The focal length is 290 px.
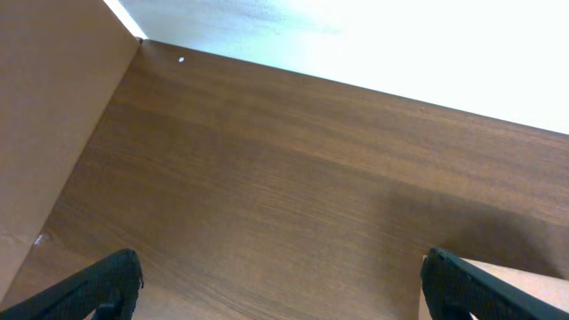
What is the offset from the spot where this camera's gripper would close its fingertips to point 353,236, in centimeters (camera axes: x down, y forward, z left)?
(8.4, 35.0, -10.5)

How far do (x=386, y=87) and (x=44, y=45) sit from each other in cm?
54.2

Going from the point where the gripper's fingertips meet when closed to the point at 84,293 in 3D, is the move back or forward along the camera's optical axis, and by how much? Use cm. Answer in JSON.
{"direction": "back", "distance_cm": 2.6}

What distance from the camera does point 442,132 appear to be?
1.578 ft

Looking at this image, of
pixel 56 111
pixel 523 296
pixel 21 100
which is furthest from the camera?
pixel 56 111

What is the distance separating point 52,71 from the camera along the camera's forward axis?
0.451 metres

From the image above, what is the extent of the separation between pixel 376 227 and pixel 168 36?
523mm

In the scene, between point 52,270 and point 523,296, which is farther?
point 52,270

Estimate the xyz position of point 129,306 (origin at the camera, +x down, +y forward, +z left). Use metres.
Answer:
(0.045, 0.089, 0.049)

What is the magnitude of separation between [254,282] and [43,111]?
0.427 m

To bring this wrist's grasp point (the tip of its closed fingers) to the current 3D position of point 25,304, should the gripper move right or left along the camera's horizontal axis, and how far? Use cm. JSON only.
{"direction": "left", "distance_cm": 5.4}

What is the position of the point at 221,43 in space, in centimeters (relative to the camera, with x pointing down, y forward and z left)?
(-21.7, 53.0, 11.8)

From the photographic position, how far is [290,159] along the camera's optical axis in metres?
0.493

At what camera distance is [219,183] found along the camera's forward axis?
0.493 metres

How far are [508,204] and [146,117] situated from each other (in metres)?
0.634

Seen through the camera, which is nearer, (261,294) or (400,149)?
(261,294)

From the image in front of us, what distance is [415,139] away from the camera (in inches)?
18.98

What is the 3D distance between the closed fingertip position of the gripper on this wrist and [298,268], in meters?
0.368

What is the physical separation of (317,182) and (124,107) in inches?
15.83

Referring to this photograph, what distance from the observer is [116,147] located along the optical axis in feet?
1.757

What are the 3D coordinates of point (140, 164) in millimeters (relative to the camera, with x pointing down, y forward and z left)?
(6, 519, 262)

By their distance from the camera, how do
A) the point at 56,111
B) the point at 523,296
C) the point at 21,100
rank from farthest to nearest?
the point at 56,111, the point at 21,100, the point at 523,296

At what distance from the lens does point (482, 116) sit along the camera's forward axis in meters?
0.482

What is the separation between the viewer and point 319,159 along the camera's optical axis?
0.488 meters

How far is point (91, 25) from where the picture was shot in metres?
0.492

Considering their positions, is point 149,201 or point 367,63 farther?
point 149,201

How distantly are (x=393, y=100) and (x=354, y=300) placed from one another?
1.092 feet
